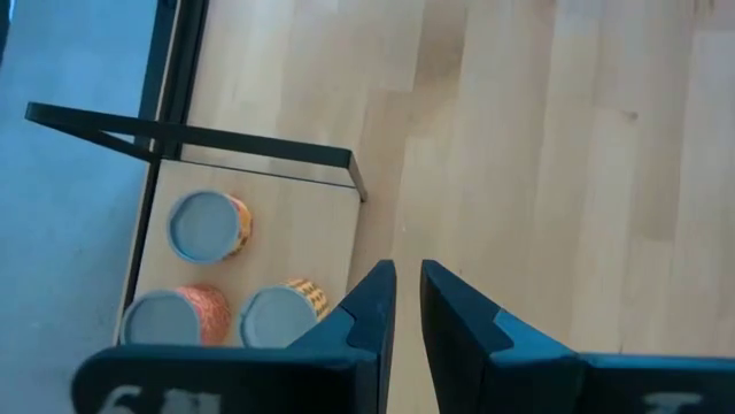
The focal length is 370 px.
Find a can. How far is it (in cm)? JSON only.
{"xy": [210, 217], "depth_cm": 31.8}
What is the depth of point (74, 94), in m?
1.308
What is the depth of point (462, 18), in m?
0.402
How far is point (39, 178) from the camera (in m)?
1.288
